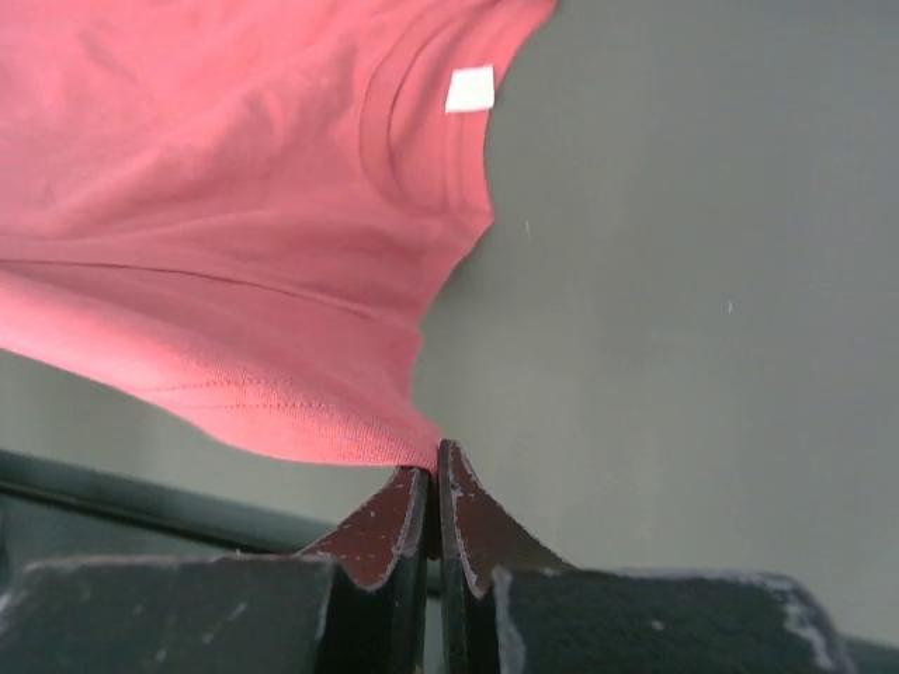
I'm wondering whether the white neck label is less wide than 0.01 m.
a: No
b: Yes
a
